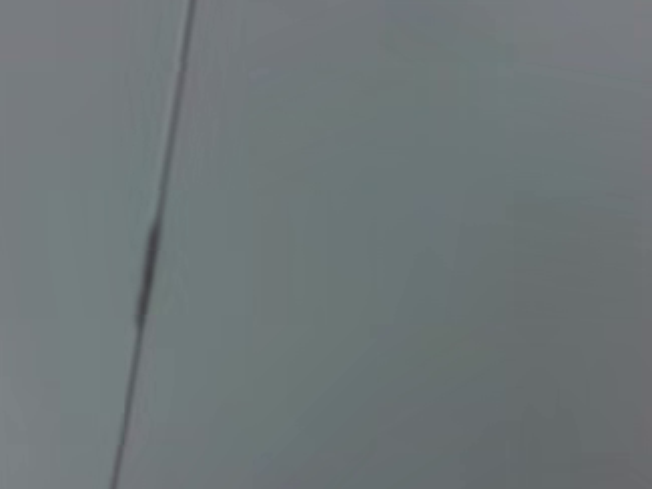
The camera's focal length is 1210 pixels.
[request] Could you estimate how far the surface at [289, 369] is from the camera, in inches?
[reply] around 19.0 inches
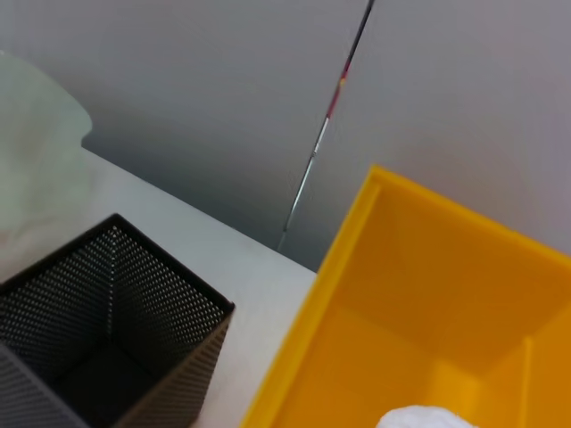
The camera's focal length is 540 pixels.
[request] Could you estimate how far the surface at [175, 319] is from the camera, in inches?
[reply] around 10.3 inches
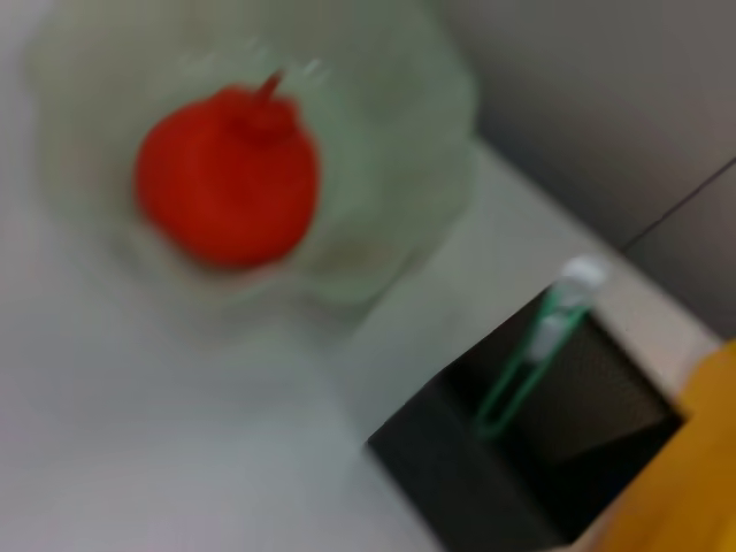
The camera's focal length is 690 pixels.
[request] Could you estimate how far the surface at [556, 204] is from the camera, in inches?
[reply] around 19.3 inches
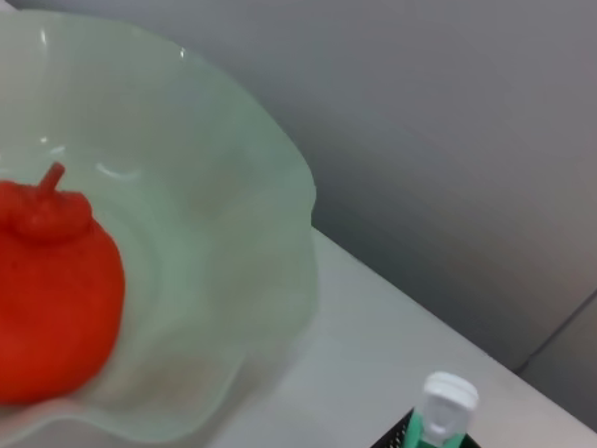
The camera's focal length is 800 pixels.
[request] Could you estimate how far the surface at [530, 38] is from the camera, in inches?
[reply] around 13.1 inches
